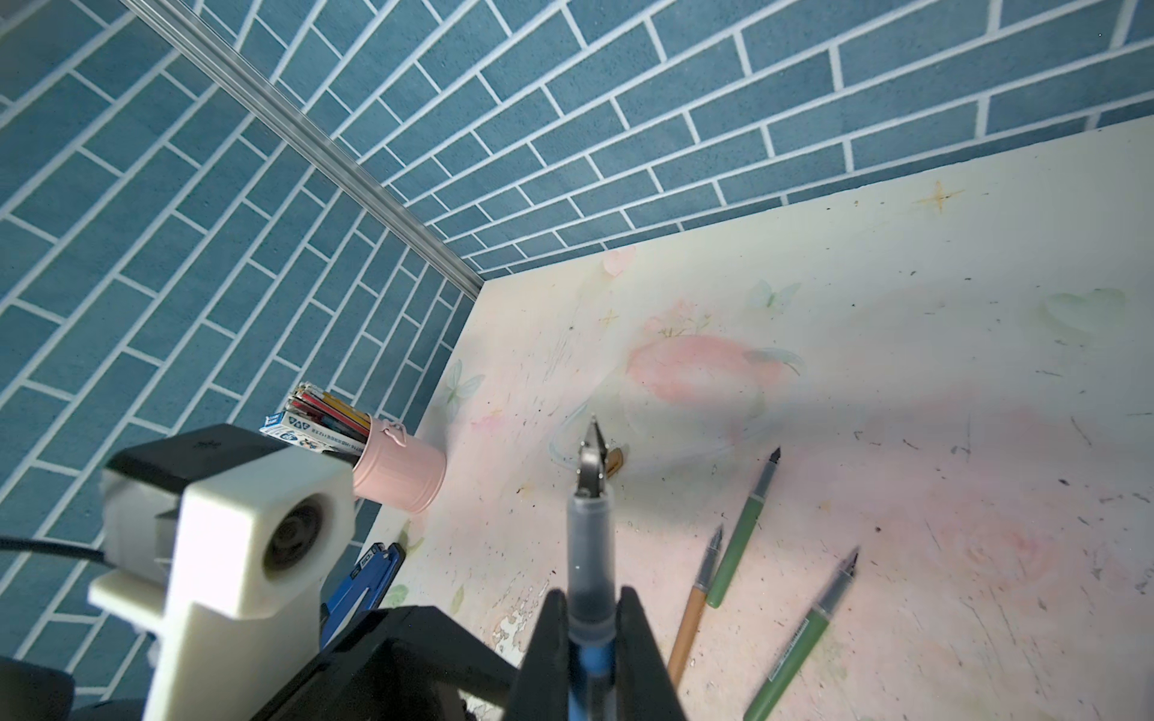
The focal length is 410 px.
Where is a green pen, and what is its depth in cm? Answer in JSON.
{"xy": [755, 501], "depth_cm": 30.9}
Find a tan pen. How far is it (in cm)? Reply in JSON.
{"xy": [695, 604], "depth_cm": 29.8}
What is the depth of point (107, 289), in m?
0.441
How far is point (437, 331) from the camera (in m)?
0.743
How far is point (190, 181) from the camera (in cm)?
49.2
